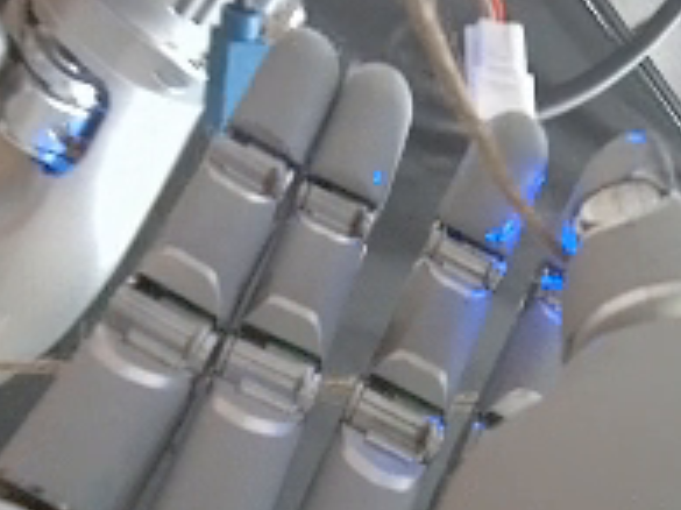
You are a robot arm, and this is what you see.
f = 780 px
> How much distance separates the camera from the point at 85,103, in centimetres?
18.8 cm
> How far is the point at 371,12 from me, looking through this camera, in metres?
0.903 m
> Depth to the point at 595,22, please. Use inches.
43.2 in
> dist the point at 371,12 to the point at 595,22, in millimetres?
362 mm
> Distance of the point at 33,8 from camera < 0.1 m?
nope
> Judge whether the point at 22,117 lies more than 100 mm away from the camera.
yep
